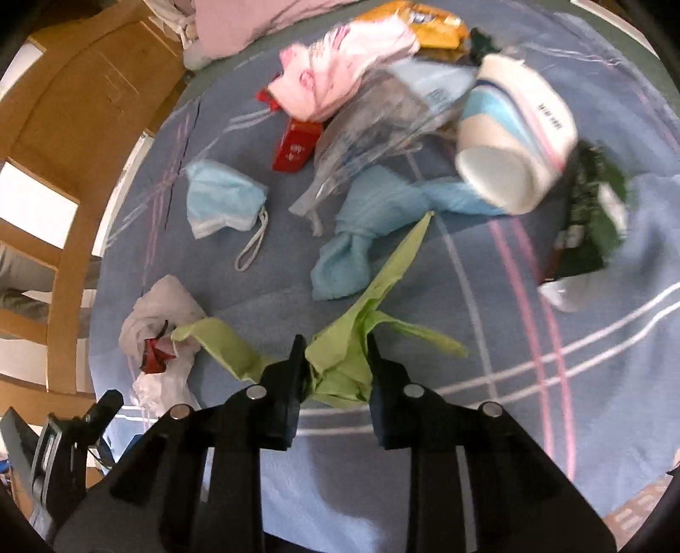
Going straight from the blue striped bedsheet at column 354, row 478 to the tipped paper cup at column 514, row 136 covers 204 millimeters.
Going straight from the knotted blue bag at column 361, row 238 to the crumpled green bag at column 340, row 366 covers 66 millimeters.
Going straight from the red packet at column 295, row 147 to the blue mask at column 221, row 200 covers 68 millimeters.
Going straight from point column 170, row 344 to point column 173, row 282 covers 46 millimeters.
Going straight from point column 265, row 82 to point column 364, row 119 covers 274 millimeters.
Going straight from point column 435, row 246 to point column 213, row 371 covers 180 millimeters.
